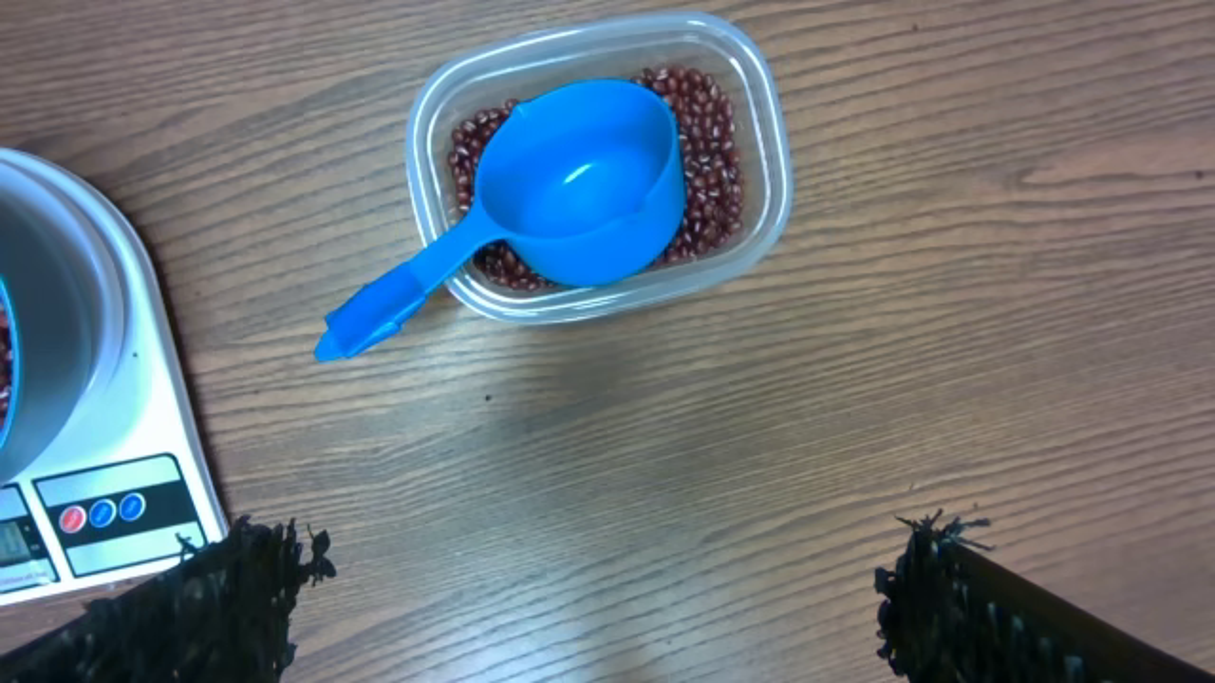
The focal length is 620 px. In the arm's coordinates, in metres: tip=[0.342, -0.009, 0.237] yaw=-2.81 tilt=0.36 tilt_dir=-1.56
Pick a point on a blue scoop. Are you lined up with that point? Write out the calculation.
Blue scoop: at (579, 169)
Spot straight below the gripper: (553, 361)
Error right in the picture ≈ 0.013 m
Error up in the picture ≈ 0.098 m
Picture right, in the arm's axes = (cos(yaw), sin(yaw)) = (cos(-2.81), sin(-2.81)) = (-0.946, -0.326)
Picture up, in the arm's axes = (-sin(yaw), cos(yaw)) = (0.326, -0.946)
Move = error right × picture right + error up × picture up = 0.013 × (-0.946, -0.326) + 0.098 × (0.326, -0.946) = (0.020, -0.097) m
Target = tip + move = (0.342, -0.009) + (0.020, -0.097) = (0.362, -0.106) m
Length of the move = √(0.020² + (-0.097)²) = 0.099 m
Lined up (within 0.02 m)? 0.099 ≥ 0.02, so no
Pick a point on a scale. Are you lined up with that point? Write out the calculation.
Scale: at (111, 499)
Spot straight below the gripper: (553, 361)
Error right in the picture ≈ -0.220 m
Error up in the picture ≈ -0.066 m
Picture right, in the arm's axes = (cos(yaw), sin(yaw)) = (cos(-2.81), sin(-2.81)) = (-0.946, -0.326)
Picture up, in the arm's axes = (-sin(yaw), cos(yaw)) = (0.326, -0.946)
Move = error right × picture right + error up × picture up = -0.220 × (-0.946, -0.326) + (-0.066) × (0.326, -0.946) = (0.187, 0.134) m
Target = tip + move = (0.342, -0.009) + (0.187, 0.134) = (0.529, 0.125) m
Length of the move = √(0.187² + 0.134²) = 0.230 m
Lined up (within 0.02 m)? 0.230 ≥ 0.02, so no
